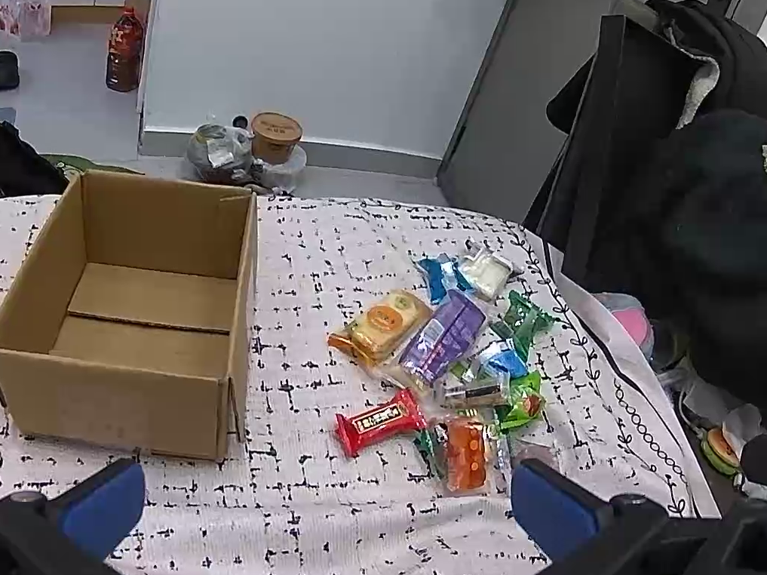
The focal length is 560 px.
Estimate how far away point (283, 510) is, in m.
0.38
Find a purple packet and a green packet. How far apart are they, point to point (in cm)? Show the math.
Purple packet: at (449, 331), depth ≈ 50.3 cm
Green packet: at (525, 399), depth ≈ 46.5 cm
Offset in the image plane ≈ 8.4 cm
Depth offset = 50.3 − 46.5 = 3.8 cm
Straight-line distance = √(offset in the image plane² + depth offset²) = √(8.4² + 3.8²) = 9.2 cm
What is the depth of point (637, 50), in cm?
52.1
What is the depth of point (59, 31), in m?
2.06
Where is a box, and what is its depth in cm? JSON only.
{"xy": [118, 327], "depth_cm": 46.1}
